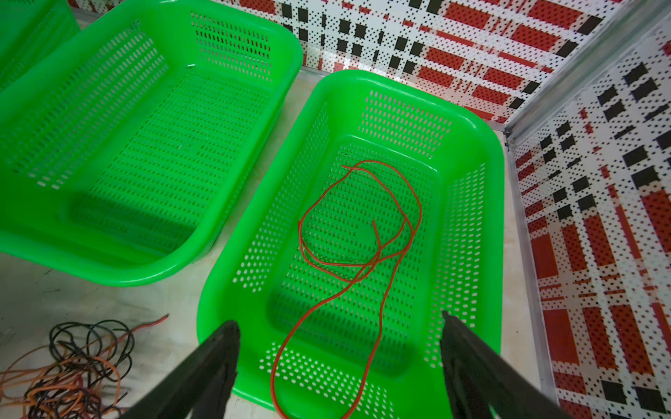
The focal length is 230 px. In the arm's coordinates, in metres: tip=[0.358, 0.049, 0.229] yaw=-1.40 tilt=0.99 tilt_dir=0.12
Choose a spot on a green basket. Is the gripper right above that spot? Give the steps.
Green basket: pixel (367, 117)
Where the gripper would land: (324, 347)
Offset right in the picture: about 0.056 m
Offset up in the picture: about 0.302 m
Picture right, in the arm's axes = (cos(yaw), sin(yaw)) = (cos(-1.40), sin(-1.40)) = (0.170, -0.985)
Picture up, in the arm's axes = (-sin(yaw), cos(yaw)) = (0.985, 0.170)
Move = offset right * picture right + offset up * picture up = 0.056 * (0.170, -0.985) + 0.302 * (0.985, 0.170) = (0.307, -0.004) m
New position = tip + move = (0.358, 0.049) + (0.307, -0.004) = (0.665, 0.045) m
Length of the move = sqrt(0.307^2 + (-0.004)^2) = 0.307 m
Lined up (within 0.02 m)? 0.307 >= 0.02, so no
